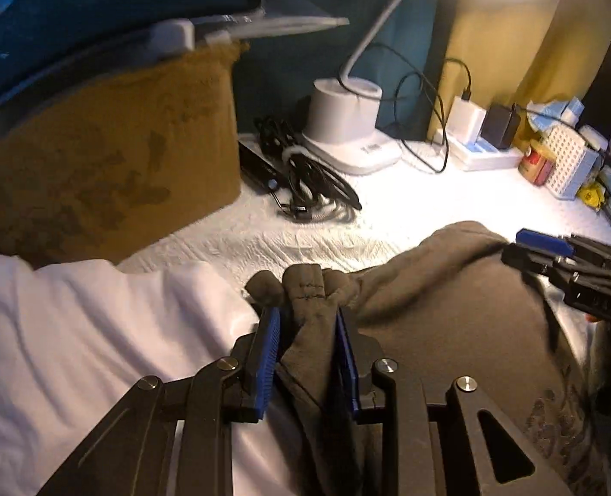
- Estimate how far from the lens the dark brown small garment at column 459, row 307 is.
[A] 201 millimetres
[B] 134 millimetres
- B
- Please tell me the depth of pixel column 129, row 257 as seen from the camera.
[A] 162 millimetres
[B] 88 millimetres
[C] 26 millimetres
[D] 48 millimetres
- A
- how far is the dark brown small garment at column 459, row 307 from pixel column 95, row 291 in real life
[A] 91 millimetres
[B] 194 millimetres
- B
- Out of pixel column 254, row 209 and the white cloth at column 93, row 329, which one is the farther away?
[A] the white cloth at column 93, row 329
[B] pixel column 254, row 209
- B
- What's the camera's distance to pixel column 167, row 132?
[A] 87 millimetres
[B] 125 millimetres
[C] 181 millimetres
- B
- Distance of pixel column 405, row 169 from the lens?
[A] 270 millimetres
[B] 142 millimetres
[C] 512 millimetres
- A
- Find the difference in distance from the camera, pixel column 335, row 190 versus pixel column 95, row 291.
[A] 79 millimetres
[B] 179 millimetres
[C] 119 millimetres
- C
